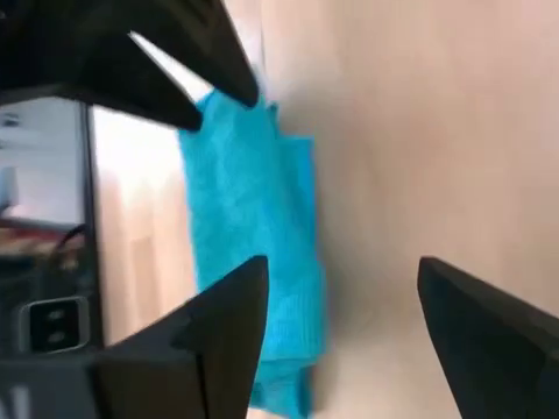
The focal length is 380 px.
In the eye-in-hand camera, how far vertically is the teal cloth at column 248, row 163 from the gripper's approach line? 0.014 m up
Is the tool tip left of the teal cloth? No
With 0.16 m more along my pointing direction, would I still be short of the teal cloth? No
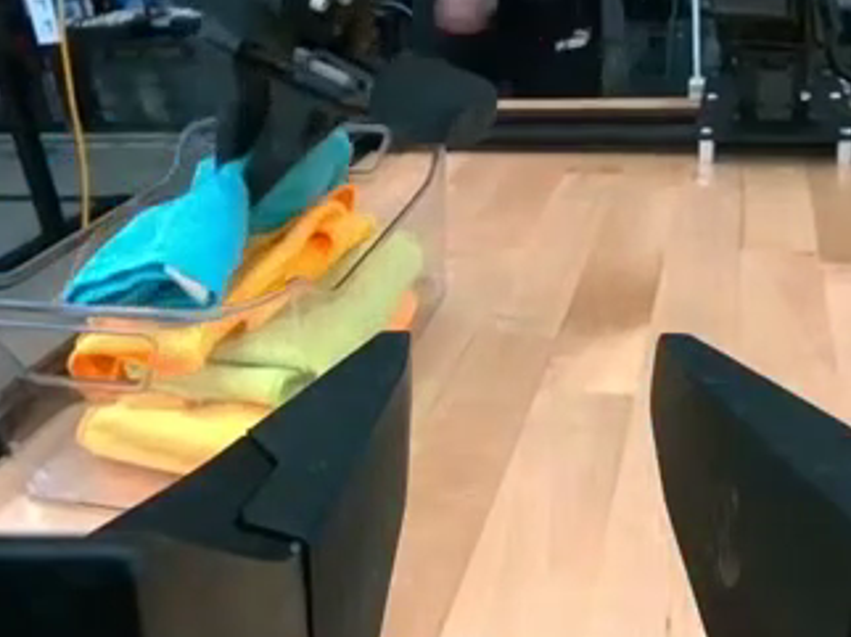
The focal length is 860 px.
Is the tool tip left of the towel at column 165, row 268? No
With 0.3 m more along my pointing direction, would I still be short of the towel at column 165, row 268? No
